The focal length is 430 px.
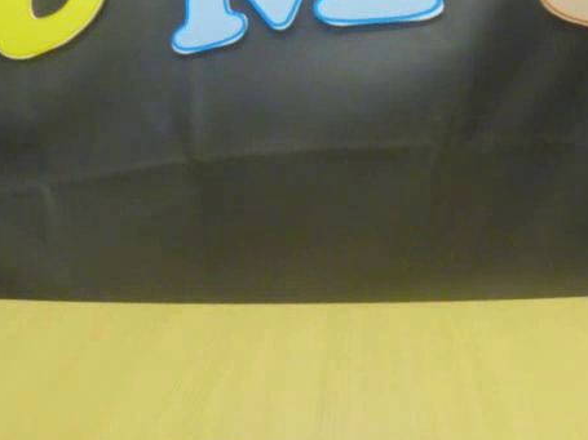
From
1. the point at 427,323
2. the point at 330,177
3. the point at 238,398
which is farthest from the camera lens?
the point at 330,177

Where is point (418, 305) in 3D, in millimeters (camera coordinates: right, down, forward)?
(149, 113, 472)

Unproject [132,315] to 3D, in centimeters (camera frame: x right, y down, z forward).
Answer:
(-21.2, 13.4, 49.9)

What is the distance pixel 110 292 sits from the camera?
0.648 meters

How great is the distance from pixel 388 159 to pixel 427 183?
59 mm

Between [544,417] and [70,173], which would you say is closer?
[544,417]

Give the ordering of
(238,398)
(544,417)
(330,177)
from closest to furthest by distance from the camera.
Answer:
(544,417), (238,398), (330,177)

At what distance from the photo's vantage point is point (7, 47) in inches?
21.79

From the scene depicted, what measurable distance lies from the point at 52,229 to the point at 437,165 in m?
0.616

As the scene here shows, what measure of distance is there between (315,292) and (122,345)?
0.277 metres

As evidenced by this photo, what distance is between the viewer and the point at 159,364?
39.2cm

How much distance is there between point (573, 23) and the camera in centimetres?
38.7

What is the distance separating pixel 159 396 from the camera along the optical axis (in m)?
0.340

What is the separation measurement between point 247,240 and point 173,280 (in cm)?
14.7

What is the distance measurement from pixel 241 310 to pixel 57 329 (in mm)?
253

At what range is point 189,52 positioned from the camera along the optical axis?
517mm

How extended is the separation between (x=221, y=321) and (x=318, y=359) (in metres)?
0.143

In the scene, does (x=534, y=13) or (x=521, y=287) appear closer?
(x=534, y=13)

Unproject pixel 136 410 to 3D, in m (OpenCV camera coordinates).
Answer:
(-0.147, 0.190, 0.320)

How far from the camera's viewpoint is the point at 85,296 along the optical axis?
26.01 inches

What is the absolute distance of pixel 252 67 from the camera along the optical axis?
50.5 cm

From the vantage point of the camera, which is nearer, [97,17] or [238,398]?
[238,398]

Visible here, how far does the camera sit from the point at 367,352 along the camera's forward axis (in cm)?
38.6
